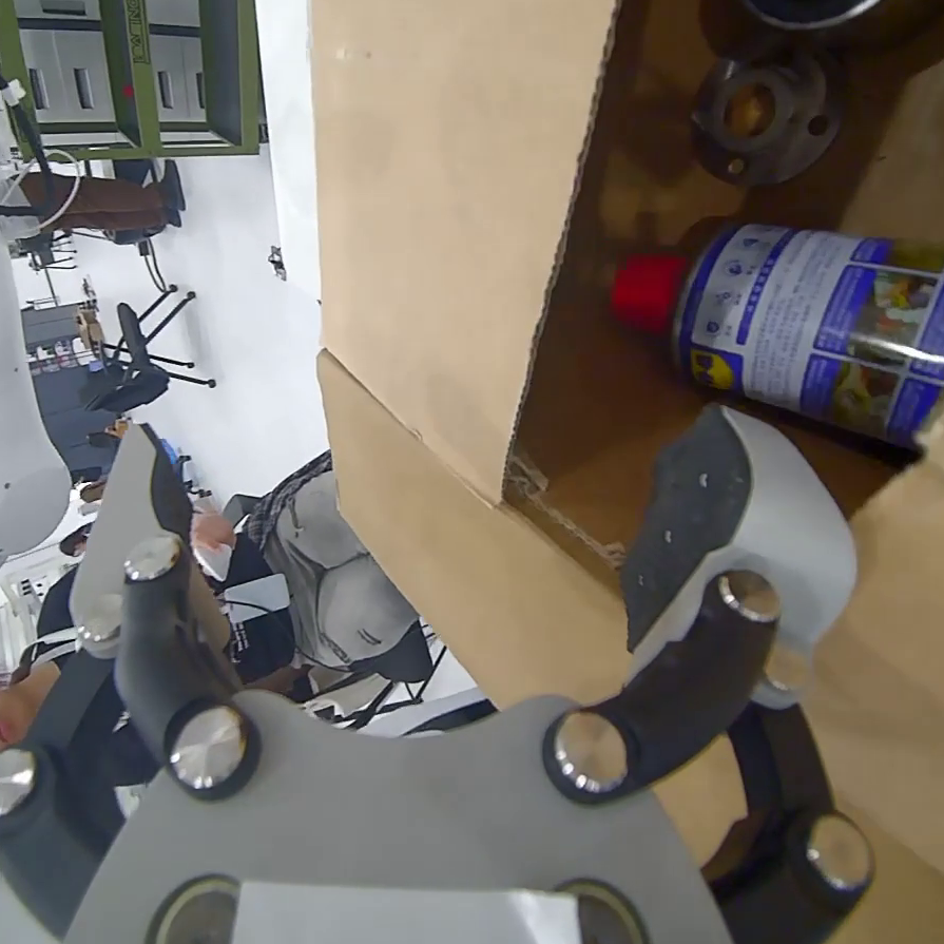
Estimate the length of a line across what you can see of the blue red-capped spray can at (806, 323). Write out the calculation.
Actual size ~ 5.9 cm
Endpoints: (782, 406), (833, 232)
Apparent size = sqrt((833 - 782)**2 + (406 - 232)**2) = 181 px
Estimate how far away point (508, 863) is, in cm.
4.9
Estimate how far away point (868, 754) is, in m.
0.091
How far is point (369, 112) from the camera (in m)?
0.135
